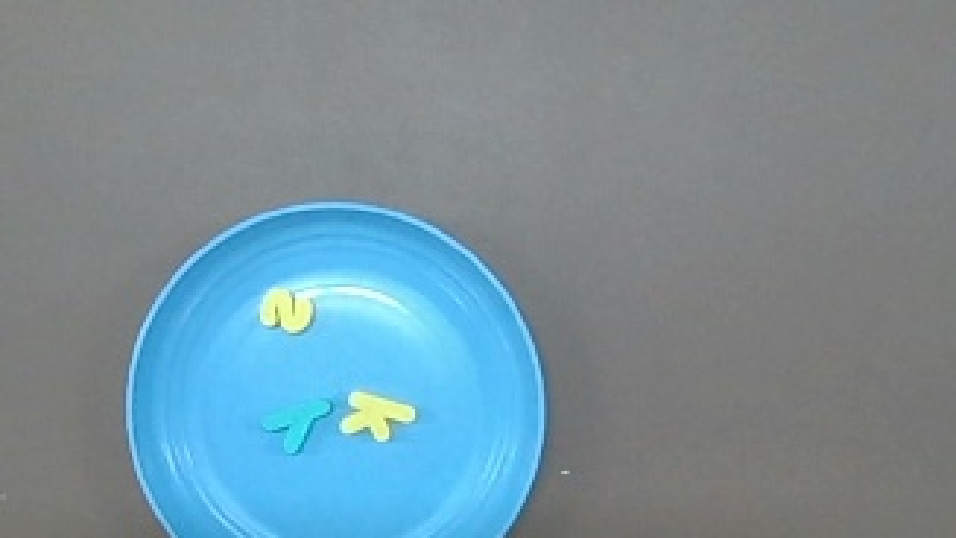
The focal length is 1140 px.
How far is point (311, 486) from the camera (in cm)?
55.6
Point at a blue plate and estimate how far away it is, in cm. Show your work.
Location: (334, 399)
Endpoints: (127, 409), (542, 409)
Apparent size = 542 - 127 = 415 px
Actual size: about 19.7 cm
Depth = focal length * actual size / apparent size = 1140 * 19.7 / 415 = 54.1 cm
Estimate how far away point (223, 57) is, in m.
0.539
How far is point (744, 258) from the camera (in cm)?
54.4
